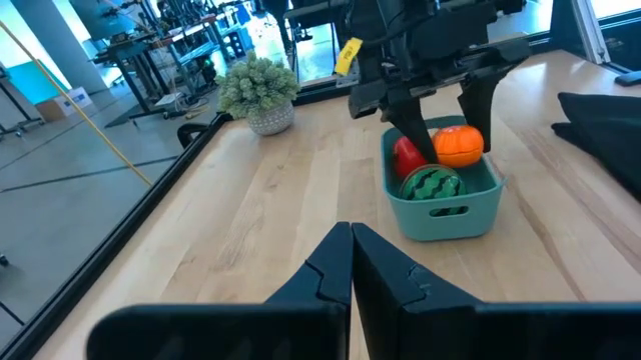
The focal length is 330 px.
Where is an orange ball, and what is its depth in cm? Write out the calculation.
Position in the image: (457, 140)
Opposite edges: (454, 126), (465, 166)
Apparent span = √((465 − 454)² + (166 − 126)²) = 41 px
Actual span ≈ 4.1 cm
Distance from the camera = focal length × actual span ÷ apparent span = 330 × 4.1 ÷ 41 = 33.0 cm
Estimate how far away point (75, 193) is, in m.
2.772
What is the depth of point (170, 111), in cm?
383.3
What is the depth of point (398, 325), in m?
0.061
